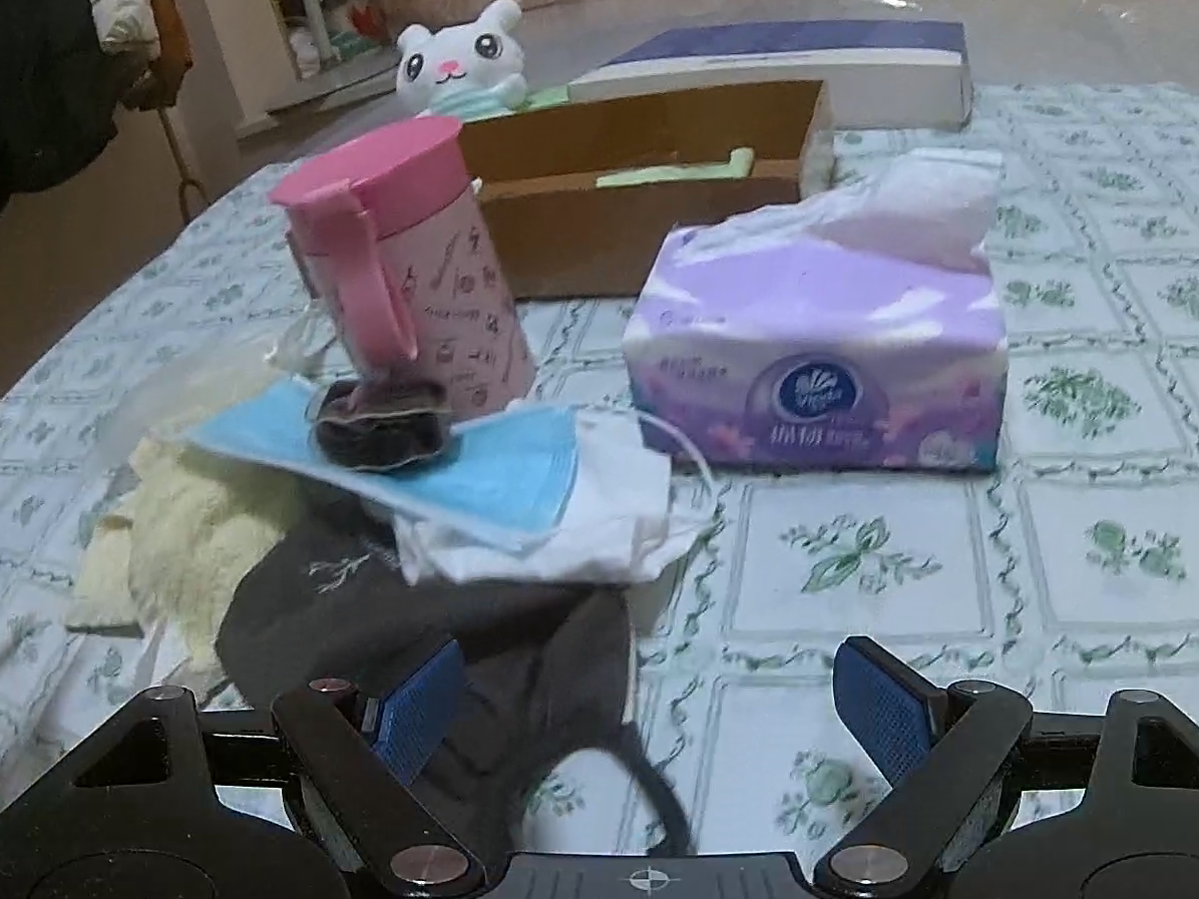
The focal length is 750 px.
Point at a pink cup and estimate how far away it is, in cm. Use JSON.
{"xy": [385, 220], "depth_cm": 27.8}
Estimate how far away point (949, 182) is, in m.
0.237
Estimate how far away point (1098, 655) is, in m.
0.194
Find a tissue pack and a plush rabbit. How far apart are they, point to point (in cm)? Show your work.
Tissue pack: at (797, 352), depth ~ 24.8 cm
Plush rabbit: at (462, 71), depth ~ 60.3 cm
Offset in the image plane ~ 39.1 cm
Depth offset = 60.3 - 24.8 = 35.5 cm
Straight-line distance = sqrt(offset in the image plane**2 + depth offset**2) = sqrt(39.1**2 + 35.5**2) = 52.8 cm
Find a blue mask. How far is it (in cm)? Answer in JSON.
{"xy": [501, 483], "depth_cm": 28.1}
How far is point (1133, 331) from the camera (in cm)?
30.6
